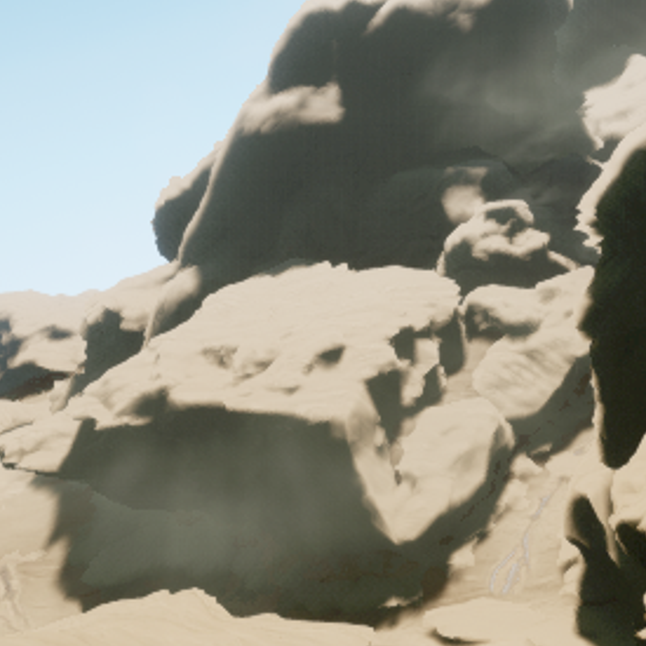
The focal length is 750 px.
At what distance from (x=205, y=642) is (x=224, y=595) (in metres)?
27.3

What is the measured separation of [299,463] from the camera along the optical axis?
45929mm

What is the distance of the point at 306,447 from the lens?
1816 inches

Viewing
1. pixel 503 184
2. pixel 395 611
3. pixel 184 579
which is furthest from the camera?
pixel 503 184

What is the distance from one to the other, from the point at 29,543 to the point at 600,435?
60976 mm

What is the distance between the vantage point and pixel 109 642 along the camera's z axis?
24119mm

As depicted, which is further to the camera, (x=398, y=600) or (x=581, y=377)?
(x=581, y=377)

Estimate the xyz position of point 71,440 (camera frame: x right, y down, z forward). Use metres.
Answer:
(-19.24, 8.86, 56.04)

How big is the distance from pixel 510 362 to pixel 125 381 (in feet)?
90.4

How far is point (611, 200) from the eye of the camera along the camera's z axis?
2911cm

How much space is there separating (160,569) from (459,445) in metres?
26.3

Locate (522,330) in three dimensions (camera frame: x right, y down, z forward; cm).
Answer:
(1390, 40, 5458)

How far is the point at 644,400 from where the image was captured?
28.4 meters

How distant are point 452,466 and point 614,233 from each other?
63.9ft

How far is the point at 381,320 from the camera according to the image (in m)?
53.2

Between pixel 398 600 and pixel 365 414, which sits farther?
pixel 365 414

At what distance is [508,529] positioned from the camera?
43.0 m

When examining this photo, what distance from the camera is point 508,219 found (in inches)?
2576

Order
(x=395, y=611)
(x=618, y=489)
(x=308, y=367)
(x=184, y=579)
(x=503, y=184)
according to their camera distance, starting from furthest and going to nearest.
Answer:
1. (x=503, y=184)
2. (x=184, y=579)
3. (x=308, y=367)
4. (x=395, y=611)
5. (x=618, y=489)

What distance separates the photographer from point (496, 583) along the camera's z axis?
3990cm

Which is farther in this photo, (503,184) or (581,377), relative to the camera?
(503,184)

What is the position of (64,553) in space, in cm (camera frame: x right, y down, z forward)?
(-2529, 2225, 7195)

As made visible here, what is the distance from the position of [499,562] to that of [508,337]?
718 inches
